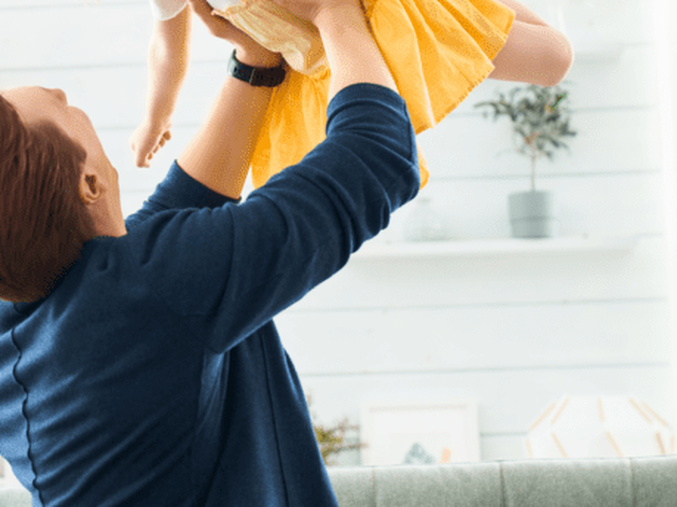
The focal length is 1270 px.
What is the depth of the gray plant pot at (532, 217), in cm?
313.1
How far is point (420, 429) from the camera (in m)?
3.12
